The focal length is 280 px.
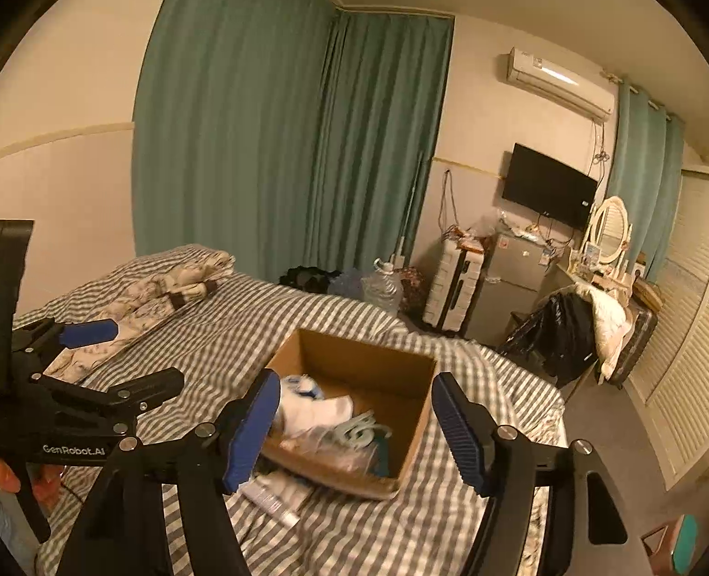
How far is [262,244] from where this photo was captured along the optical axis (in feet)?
5.809

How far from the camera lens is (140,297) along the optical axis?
51.4 cm

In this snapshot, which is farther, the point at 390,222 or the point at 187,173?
the point at 390,222

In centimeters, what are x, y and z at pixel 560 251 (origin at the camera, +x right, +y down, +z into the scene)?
(153.0, -29.0, 169.9)

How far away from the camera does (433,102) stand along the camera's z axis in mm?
1719

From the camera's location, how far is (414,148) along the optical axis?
6.318ft

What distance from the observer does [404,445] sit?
35.2cm

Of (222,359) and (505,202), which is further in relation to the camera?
(505,202)

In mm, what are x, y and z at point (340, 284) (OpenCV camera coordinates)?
(-96, -22, 1951)

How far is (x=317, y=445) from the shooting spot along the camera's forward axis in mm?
304

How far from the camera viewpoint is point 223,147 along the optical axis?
3.776ft

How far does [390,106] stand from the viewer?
1.799 meters

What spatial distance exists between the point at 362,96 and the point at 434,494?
236.5 centimetres

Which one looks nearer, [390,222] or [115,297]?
[115,297]

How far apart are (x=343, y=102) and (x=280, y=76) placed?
2.334ft

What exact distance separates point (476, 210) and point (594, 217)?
3.140 ft

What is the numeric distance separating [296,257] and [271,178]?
0.819 m
